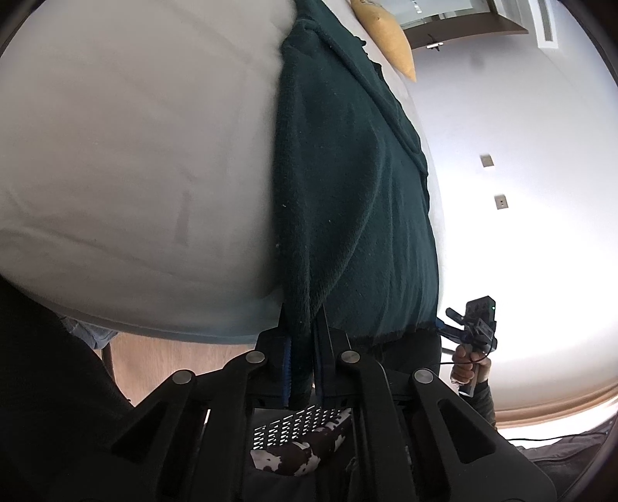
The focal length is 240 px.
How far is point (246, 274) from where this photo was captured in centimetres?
11.7

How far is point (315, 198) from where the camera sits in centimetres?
14.9

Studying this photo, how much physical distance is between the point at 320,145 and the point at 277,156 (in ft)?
0.164

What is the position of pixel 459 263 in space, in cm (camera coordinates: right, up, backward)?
(116.0, -8.6, -147.5)

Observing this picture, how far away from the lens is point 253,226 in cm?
11.8

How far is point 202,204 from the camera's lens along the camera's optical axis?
0.320 ft

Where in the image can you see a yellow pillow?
[390, 34]

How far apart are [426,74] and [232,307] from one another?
2.545 meters

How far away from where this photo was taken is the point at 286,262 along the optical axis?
0.120 metres

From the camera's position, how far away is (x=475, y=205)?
4.595ft

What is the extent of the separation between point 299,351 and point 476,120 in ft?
7.264

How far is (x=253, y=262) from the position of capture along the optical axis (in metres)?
0.119

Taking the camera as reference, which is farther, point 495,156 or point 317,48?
point 495,156

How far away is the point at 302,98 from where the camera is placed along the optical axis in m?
0.151

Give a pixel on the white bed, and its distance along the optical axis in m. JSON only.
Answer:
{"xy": [135, 154], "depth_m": 0.073}

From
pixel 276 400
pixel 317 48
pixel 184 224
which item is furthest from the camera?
pixel 317 48

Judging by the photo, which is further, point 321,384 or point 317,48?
point 317,48

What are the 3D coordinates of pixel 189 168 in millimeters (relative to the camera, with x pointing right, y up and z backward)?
(-50, 37, -93)

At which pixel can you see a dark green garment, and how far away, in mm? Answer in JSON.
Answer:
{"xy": [347, 185], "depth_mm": 173}

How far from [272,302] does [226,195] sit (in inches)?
2.46
